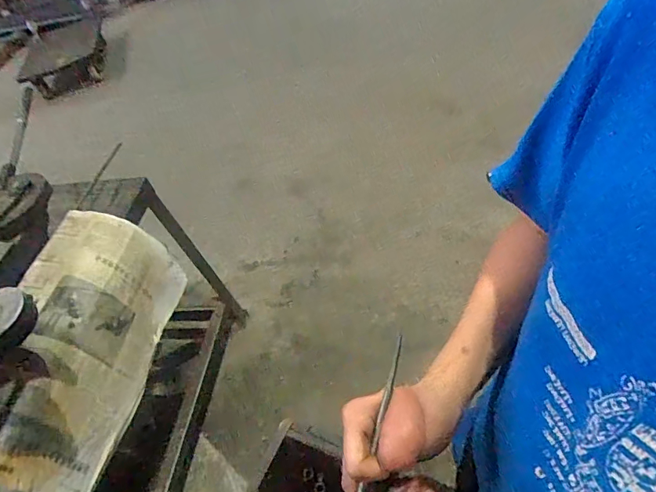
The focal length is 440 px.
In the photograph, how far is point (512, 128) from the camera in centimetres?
177.1

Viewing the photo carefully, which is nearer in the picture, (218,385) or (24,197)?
(24,197)

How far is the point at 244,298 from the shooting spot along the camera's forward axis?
174.1 cm

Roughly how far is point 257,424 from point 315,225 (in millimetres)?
899

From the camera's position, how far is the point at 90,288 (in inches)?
36.17

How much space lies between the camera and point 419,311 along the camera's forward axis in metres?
1.547

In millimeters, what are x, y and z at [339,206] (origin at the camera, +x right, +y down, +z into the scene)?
(55, -182, 2052)

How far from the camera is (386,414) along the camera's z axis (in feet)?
1.034

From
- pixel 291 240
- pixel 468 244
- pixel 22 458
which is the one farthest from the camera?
pixel 291 240

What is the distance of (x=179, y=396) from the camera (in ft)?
4.941

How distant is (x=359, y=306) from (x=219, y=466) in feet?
2.229

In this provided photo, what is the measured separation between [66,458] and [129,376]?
193mm

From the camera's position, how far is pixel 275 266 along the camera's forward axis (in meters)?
1.837

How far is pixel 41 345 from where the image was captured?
32.56 inches

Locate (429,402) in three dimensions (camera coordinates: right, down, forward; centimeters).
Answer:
(7.6, 11.6, 33.0)

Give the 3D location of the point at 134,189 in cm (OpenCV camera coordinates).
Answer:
(-48.2, -13.9, 111.1)

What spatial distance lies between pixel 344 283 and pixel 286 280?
0.745ft

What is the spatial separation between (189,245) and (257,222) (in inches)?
23.51

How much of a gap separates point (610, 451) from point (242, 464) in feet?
4.281

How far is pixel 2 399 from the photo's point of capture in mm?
785

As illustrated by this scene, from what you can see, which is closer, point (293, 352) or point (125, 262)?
point (125, 262)

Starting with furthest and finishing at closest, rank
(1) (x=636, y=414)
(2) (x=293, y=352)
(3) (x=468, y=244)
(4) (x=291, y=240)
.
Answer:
1. (4) (x=291, y=240)
2. (3) (x=468, y=244)
3. (2) (x=293, y=352)
4. (1) (x=636, y=414)

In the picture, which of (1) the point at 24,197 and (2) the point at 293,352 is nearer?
(1) the point at 24,197
